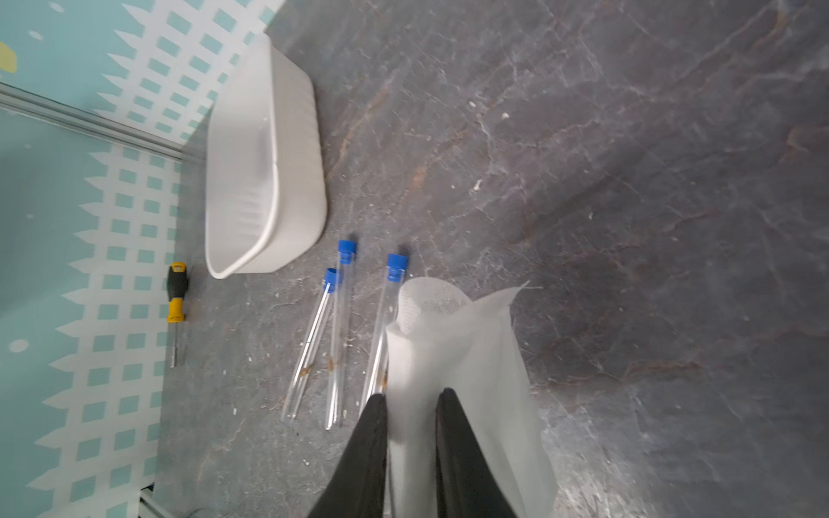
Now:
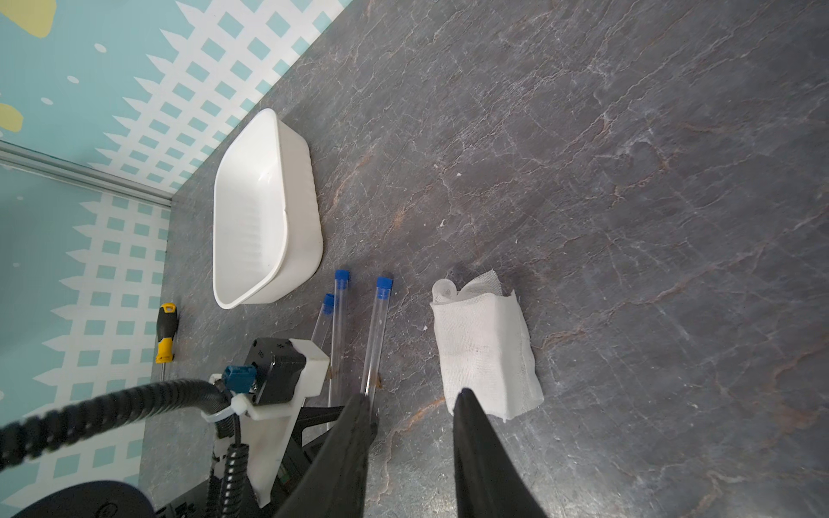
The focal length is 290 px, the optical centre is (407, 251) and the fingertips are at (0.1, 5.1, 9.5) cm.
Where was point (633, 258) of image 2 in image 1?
[816, 256]
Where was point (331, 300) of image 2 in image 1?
[333, 277]
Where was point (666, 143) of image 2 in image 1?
out of view
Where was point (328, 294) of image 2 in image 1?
[330, 268]
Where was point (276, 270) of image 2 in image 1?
[266, 238]
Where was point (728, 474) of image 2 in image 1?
out of view
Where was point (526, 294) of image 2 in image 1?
[600, 296]
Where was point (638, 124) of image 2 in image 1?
out of view
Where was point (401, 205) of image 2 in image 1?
[422, 159]
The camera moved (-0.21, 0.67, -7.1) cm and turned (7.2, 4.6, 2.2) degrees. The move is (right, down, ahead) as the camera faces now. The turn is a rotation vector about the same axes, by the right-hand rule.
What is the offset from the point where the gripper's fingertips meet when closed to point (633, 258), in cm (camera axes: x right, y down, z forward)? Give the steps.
Match in image 1: (816, 256)
Lens distortion: small
With the camera's turn undone = (816, 256) rotated by (-7.2, -4.6, -2.2) degrees = (756, 276)
Parallax in x = 756 - 633 = 123 px
Pixels from centre = 756 - 407 = 349 px
Depth = (focal length * move right - pixels from centre * move ahead) / parallax = (290 * (-0.21) - 349 * (-7.1)) / 123 = (-60.9 - (-2477.9)) / 123 = 2417 / 123 = 19.7 cm
Right of the camera = (x - centre x) * depth / focal length = (633 - 407) * 19.7 / 290 = 15.4 cm
Down from the camera = (y - centre y) * depth / focal length = (258 - 251) * 19.7 / 290 = 0.5 cm
Offset = (right, down, depth) - fingertips = (15.4, 0.5, 19.7) - (0.1, 5.1, 9.5) = (15.3, -4.6, 10.2) cm
Between the fingers? no
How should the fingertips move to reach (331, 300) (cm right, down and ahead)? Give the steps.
Match in image 1: (333, 277)
Lens distortion: small
With the camera's turn undone = (333, 277) rotated by (-7.2, -4.6, -2.2) degrees = (308, 319)
Parallax in x = 308 - 331 = -23 px
Pixels from centre = 308 - 407 = -99 px
Depth = (focal length * move right - pixels from centre * move ahead) / parallax = (290 * (-0.21) - (-99) * (-7.1)) / (-23) = (-60.9 - 702.9) / (-23) = -763.8 / (-23) = 33.2 cm
Right of the camera ≈ -8.7 cm
Down from the camera ≈ 5.3 cm
Offset = (right, down, depth) - fingertips = (-8.7, 5.3, 33.2) - (0.1, 5.1, 9.5) = (-8.8, 0.2, 23.7) cm
Between the fingers? no
